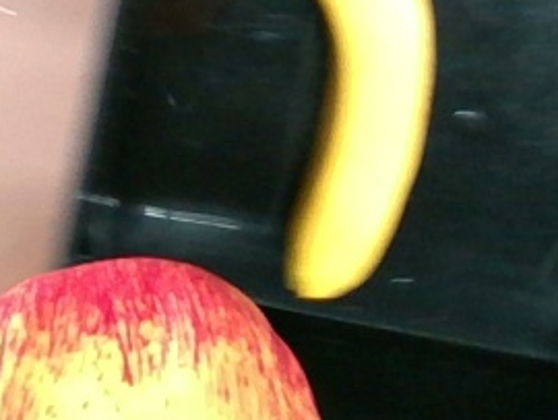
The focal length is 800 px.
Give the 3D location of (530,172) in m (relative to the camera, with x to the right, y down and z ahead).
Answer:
(0.112, -0.018, 0.378)

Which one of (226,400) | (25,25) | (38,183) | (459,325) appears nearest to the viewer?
(226,400)

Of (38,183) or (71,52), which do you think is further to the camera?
(38,183)

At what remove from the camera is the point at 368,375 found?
1.248ft

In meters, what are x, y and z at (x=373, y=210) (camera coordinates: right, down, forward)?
(0.037, -0.001, 0.333)

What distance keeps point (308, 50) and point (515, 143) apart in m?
0.104

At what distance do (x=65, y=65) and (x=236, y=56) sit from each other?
73 millimetres

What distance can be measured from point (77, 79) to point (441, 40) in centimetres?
15.5

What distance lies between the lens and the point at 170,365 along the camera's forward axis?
0.112 meters

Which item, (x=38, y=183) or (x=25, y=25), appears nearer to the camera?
(x=25, y=25)

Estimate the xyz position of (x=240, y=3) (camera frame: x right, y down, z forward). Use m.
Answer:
(-0.016, -0.085, 0.326)

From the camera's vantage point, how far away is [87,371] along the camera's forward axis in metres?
0.109

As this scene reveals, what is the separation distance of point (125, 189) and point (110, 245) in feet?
0.091

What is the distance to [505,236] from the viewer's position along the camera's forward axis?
1.283 feet

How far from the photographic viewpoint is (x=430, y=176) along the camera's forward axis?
1.223 ft

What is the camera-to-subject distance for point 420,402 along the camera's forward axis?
370 millimetres

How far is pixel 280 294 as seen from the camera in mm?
390

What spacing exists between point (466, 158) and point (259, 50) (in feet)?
0.351

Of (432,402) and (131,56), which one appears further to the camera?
(432,402)

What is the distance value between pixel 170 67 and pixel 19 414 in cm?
24.8

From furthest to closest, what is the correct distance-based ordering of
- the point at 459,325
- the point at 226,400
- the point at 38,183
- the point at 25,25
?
the point at 459,325 > the point at 38,183 > the point at 25,25 > the point at 226,400

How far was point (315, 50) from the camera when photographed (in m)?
0.340

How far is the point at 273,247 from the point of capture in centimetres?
37.8
